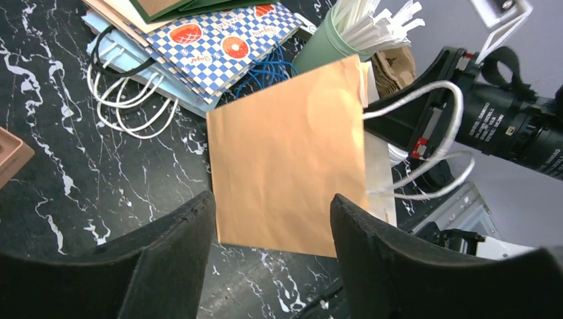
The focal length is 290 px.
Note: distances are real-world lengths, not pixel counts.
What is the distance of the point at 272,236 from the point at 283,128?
0.131 m

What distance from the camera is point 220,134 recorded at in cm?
41.9

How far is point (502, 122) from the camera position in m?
0.232

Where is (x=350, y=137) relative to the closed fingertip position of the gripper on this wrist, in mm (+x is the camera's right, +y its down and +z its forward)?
(74, -41, 128)

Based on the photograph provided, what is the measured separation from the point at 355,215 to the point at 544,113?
216mm

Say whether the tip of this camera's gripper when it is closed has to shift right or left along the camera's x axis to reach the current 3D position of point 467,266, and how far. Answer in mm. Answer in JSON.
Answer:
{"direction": "right", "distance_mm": 32}

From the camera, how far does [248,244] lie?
39.0cm

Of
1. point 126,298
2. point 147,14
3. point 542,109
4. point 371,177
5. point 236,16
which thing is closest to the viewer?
point 126,298

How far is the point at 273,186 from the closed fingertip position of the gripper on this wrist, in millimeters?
194

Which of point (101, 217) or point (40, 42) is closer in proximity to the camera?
point (101, 217)

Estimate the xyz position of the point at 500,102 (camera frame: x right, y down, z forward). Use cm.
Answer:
(18.4, -4.9, 23.2)

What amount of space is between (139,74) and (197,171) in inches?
6.96

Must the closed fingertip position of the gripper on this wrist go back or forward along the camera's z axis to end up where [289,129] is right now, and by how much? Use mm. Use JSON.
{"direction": "forward", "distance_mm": 176}

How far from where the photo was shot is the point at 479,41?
0.600m

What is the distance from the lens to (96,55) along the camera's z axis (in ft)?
1.393

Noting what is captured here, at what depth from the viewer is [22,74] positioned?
0.412 metres

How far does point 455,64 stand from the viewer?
240 mm

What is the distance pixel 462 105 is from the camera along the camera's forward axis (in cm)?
23.7

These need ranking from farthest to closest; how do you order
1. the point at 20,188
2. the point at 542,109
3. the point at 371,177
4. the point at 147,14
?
the point at 147,14 → the point at 20,188 → the point at 371,177 → the point at 542,109

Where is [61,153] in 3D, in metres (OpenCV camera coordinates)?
(-0.306, -0.013, 0.404)

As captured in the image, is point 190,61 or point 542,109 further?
point 190,61

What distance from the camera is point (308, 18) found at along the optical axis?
0.669 metres

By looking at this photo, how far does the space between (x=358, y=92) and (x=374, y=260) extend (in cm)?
22.5

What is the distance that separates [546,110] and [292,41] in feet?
1.641

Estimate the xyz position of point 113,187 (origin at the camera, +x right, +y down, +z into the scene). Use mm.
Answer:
(-239, 37, 419)

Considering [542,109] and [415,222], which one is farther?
[415,222]

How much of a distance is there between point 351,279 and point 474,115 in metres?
0.208
